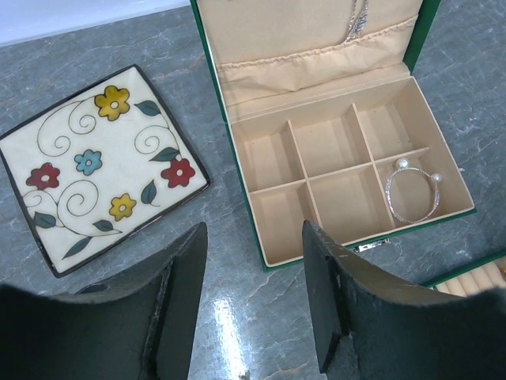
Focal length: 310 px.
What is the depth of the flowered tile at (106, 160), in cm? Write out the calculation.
Physical span ~ 21.4 cm
Edges: (24, 211), (174, 120)
Span in the image = sqrt((174 - 24)**2 + (211 - 120)**2) = 175 px
Depth = focal length * physical span / span in the image = 310 * 21.4 / 175 = 37.9 cm
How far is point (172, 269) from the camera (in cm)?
9.1
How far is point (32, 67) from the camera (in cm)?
45.4
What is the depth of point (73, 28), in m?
0.470
